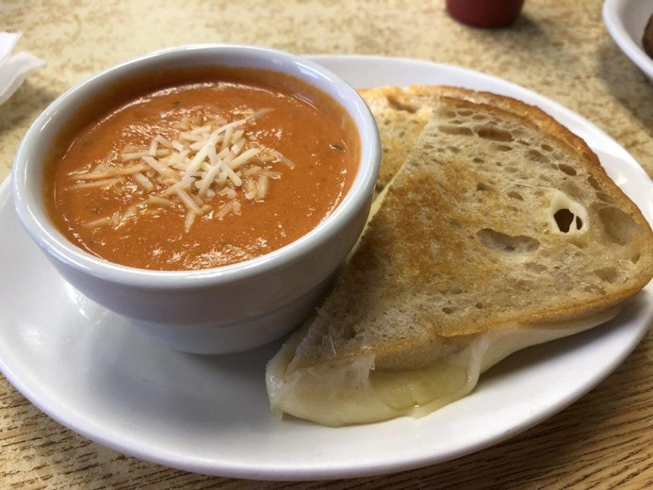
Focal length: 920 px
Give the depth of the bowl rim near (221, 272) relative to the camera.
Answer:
0.258 m
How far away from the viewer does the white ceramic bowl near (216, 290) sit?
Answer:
0.259 m
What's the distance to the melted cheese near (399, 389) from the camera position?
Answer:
0.282 m
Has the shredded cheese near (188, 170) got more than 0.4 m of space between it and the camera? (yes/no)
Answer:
no
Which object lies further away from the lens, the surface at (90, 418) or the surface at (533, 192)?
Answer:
the surface at (533, 192)
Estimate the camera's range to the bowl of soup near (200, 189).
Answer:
0.295 m
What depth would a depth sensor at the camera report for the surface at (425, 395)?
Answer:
0.281 m
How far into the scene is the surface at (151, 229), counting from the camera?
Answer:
0.286 m
